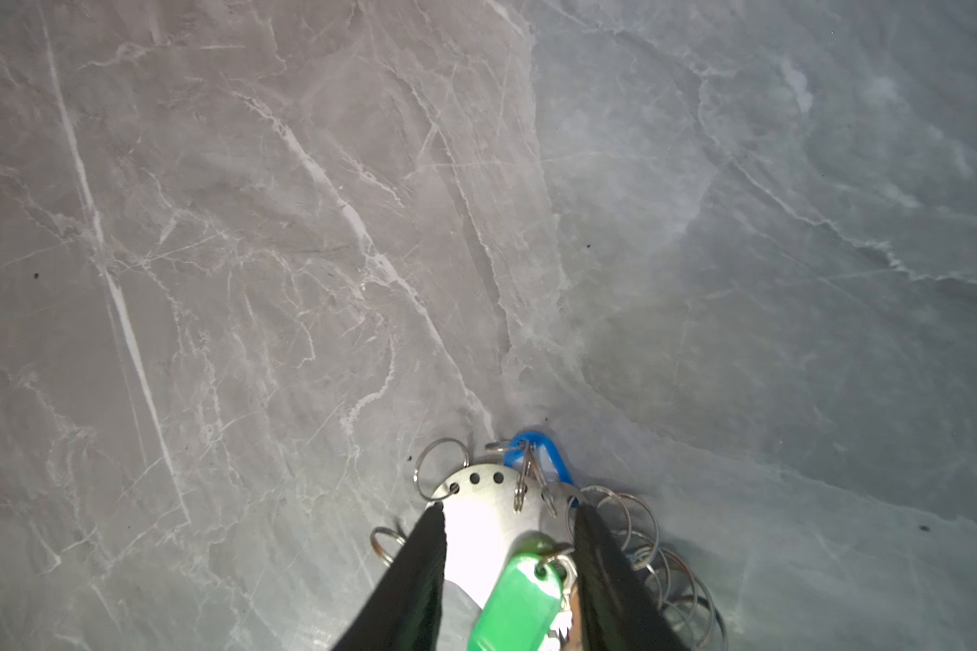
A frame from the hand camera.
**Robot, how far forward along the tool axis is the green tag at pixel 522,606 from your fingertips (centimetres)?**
I'd say 0.9 centimetres.

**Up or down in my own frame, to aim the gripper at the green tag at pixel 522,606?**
Move down.

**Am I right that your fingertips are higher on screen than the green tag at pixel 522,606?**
Yes.

